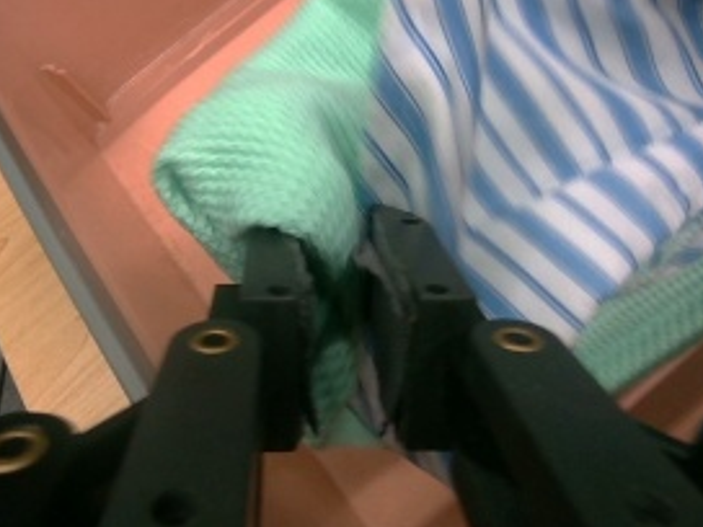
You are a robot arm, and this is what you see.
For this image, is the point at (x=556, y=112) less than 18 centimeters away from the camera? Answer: yes
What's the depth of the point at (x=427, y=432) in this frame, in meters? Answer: Approximately 0.084 meters.
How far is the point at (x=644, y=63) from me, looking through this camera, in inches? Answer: It's about 4.4 inches away.
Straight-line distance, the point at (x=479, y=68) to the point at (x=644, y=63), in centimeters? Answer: approx 3.1 centimeters
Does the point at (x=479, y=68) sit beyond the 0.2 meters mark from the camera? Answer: no
